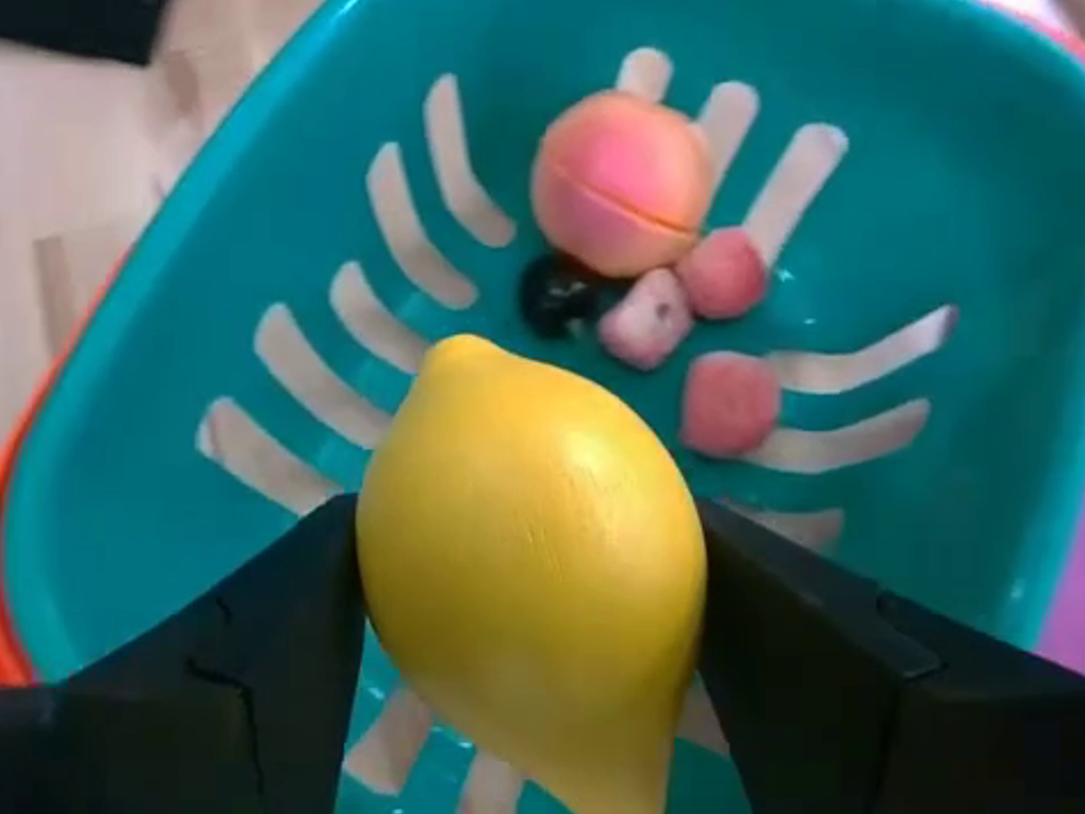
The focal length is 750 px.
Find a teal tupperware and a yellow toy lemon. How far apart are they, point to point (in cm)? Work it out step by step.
Teal tupperware: pixel (973, 209), depth ≈ 17.9 cm
Yellow toy lemon: pixel (531, 549), depth ≈ 8.1 cm
Gap across the image ≈ 13.1 cm
Depth gap = 17.9 − 8.1 = 9.8 cm
Distance = √(gap across the image² + depth gap²) = √(13.1² + 9.8²) = 16.4 cm
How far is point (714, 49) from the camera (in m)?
0.203
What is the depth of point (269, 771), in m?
0.064
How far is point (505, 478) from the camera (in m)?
0.083
